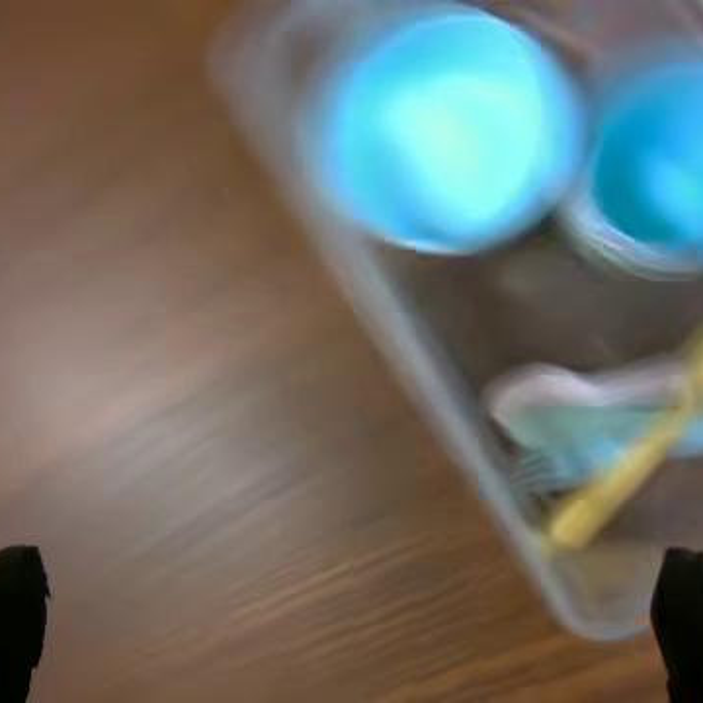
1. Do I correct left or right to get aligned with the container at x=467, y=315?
Right.
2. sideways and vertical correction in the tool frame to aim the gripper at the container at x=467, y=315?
Right 2.6 inches; down 2.7 inches.
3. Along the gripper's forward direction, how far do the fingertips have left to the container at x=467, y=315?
10.5 inches.
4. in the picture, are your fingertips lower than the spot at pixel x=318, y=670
No.
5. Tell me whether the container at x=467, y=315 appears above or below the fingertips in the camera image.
Above.
